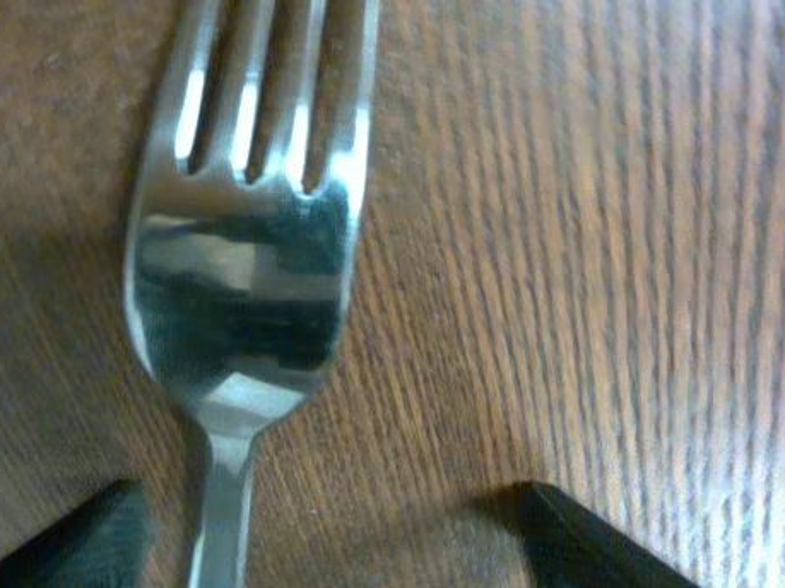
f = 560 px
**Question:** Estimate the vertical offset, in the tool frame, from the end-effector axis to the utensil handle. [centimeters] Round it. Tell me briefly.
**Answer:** Estimate: 1 centimeter down.

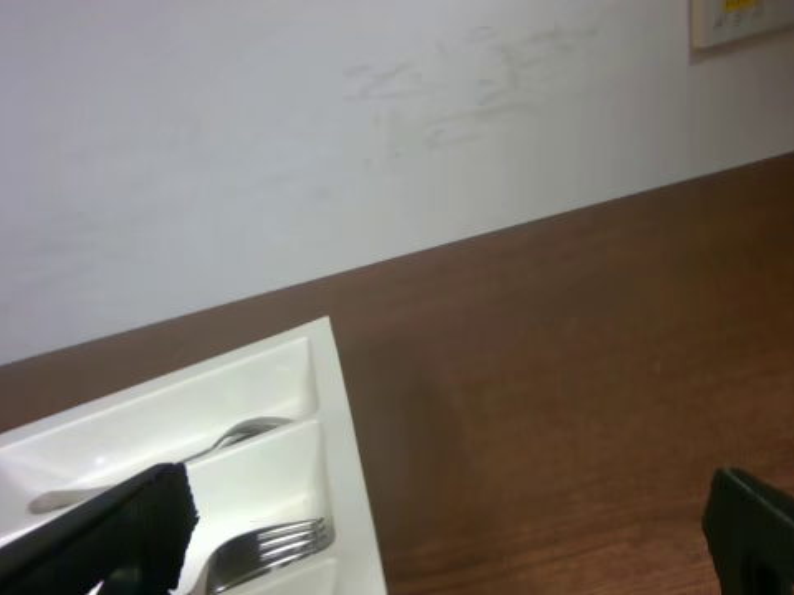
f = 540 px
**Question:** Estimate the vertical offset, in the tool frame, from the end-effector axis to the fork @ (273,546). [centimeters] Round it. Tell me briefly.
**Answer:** Estimate: 18 centimeters down.

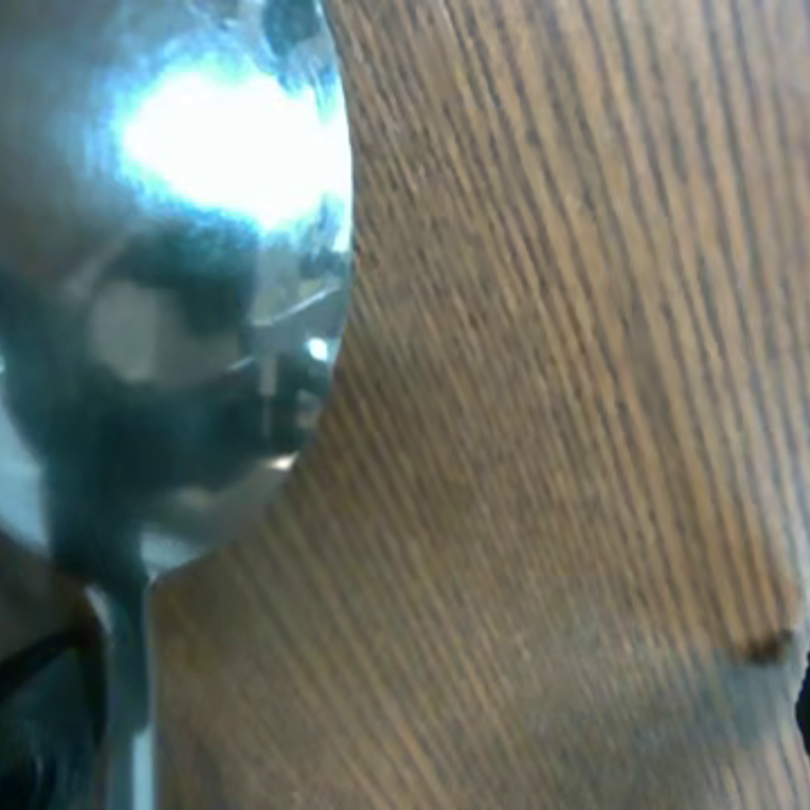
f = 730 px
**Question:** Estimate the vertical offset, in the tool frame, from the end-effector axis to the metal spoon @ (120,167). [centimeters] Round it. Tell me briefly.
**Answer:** Estimate: 6 centimeters up.

